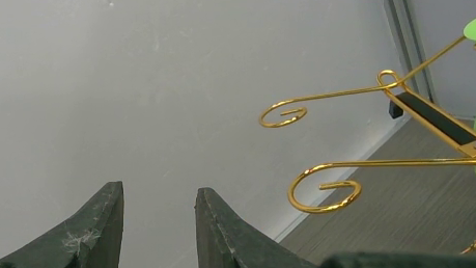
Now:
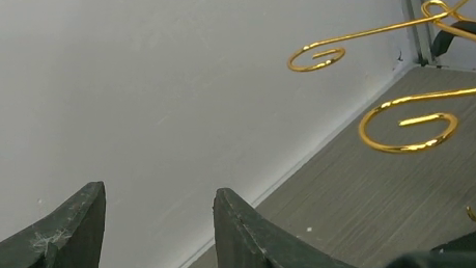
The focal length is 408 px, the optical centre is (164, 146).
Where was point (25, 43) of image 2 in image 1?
[37, 101]
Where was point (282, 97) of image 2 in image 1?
[286, 147]
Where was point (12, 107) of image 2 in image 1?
[23, 162]
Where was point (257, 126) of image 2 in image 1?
[262, 176]
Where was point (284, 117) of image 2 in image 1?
[289, 167]
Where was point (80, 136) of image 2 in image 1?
[88, 189]
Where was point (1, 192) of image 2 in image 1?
[10, 246]
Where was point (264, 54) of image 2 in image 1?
[268, 106]
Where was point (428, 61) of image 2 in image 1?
hidden
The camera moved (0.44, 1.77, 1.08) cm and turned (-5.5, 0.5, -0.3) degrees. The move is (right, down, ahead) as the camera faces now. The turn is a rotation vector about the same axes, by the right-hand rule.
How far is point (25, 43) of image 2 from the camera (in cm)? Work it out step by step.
In image 1: (37, 101)
Lens distortion: small
Corrected for the turn = (37, 101) rotated by (5.5, -0.5, 0.3) degrees = (31, 60)
Parallax in y = 60 - 43 = 17 px
Pixels from centre = 60 - 146 = -86 px
Depth = (focal length * move down - pixels from centre * move ahead) / parallax = (408 * 1.77 - (-86) * 1.08) / 17 = (722.16 - (-92.88)) / 17 = 815.04 / 17 = 47.9 cm
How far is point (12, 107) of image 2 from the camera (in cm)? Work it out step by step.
In image 1: (23, 162)
Lens distortion: small
Corrected for the turn = (23, 162) rotated by (5.5, -0.5, 0.3) degrees = (19, 122)
Parallax in y = 122 - 107 = 15 px
Pixels from centre = 122 - 146 = -24 px
Depth = (focal length * move down - pixels from centre * move ahead) / parallax = (408 * 1.77 - (-24) * 1.08) / 15 = (722.16 - (-25.92)) / 15 = 748.08 / 15 = 49.9 cm
